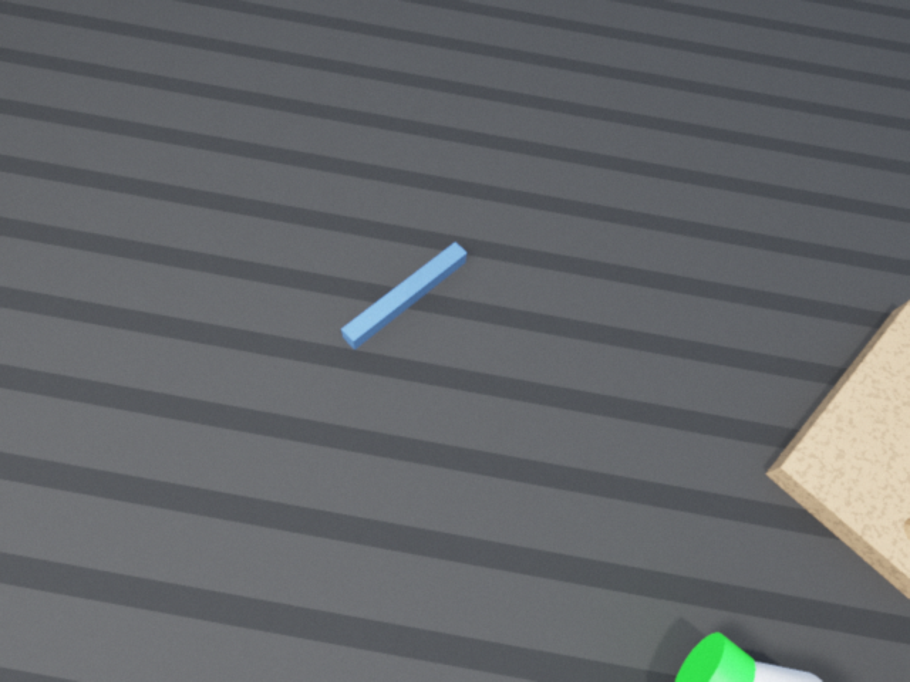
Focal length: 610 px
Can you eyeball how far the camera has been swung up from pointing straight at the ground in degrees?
26
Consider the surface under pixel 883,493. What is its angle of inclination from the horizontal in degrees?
0
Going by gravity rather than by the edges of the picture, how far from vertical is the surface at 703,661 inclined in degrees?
0
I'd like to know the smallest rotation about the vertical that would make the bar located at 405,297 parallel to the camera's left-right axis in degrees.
44
